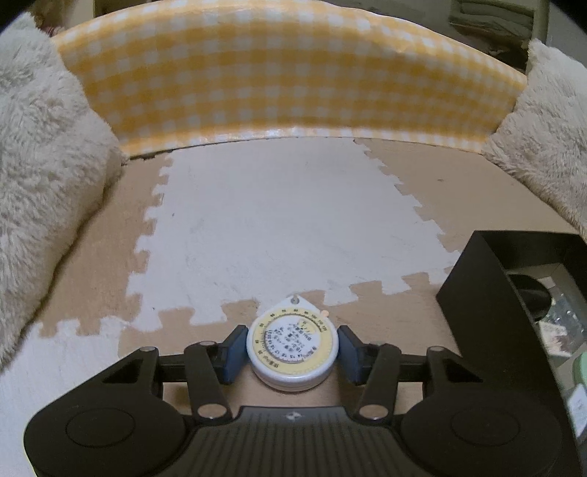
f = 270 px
<question>What is the position of the round tape measure in cm, measured from the camera along the axes x right, y down, z forward?</question>
<answer>0.0, 3.9, 13.5</answer>
<question>Estimate the offset from the camera to the yellow checked bolster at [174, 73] in cm, expressed along x right, y down, z forward.</question>
<answer>-15.5, -25.5, 26.8</answer>
